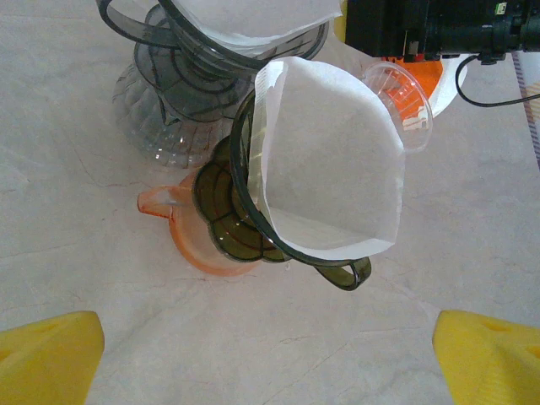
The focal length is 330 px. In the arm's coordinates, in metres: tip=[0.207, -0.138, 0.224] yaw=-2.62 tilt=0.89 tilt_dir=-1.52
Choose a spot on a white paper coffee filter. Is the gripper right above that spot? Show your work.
White paper coffee filter: pixel (331, 158)
Where the gripper would land: (142, 317)
Gap right in the image ≈ 0.079 m
Gap up in the image ≈ 0.096 m
Image right, in the arm's axes = (cos(yaw), sin(yaw)) = (cos(-2.62), sin(-2.62)) = (-0.867, -0.498)
Image up, in the arm's axes = (-sin(yaw), cos(yaw)) = (0.498, -0.867)
Move = gap right × image right + gap up × image up = 0.079 × (-0.867, -0.498) + 0.096 × (0.498, -0.867) = (-0.021, -0.123) m
New position = tip + move = (0.207, -0.138) + (-0.021, -0.123) = (0.186, -0.261) m
Length of the move = √((-0.021)² + (-0.123)²) = 0.125 m
Lined up (within 0.02 m)? 0.125 ≥ 0.02, so no
